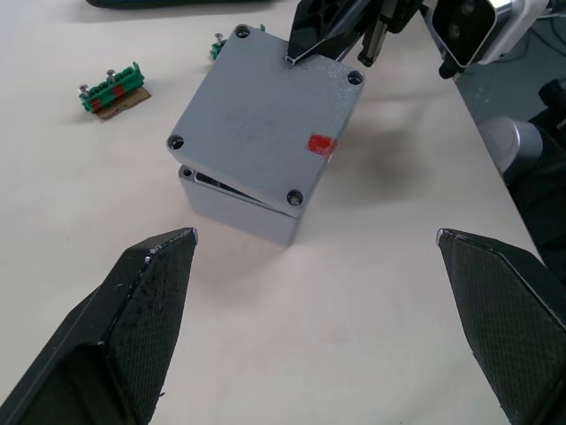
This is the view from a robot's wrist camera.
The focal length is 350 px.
range to the lid seen at (264, 116)	16.9 cm
the box seen at (236, 210) range from camera	19.4 cm
the surface at (456, 259) z distance from camera	9.2 cm
the surface at (390, 137) distance from lens	27.1 cm
deeper of the surface at (182, 142) and the surface at (255, 221)	The surface at (255, 221)
the surface at (287, 193)-the surface at (477, 254) closer to camera	The surface at (477, 254)
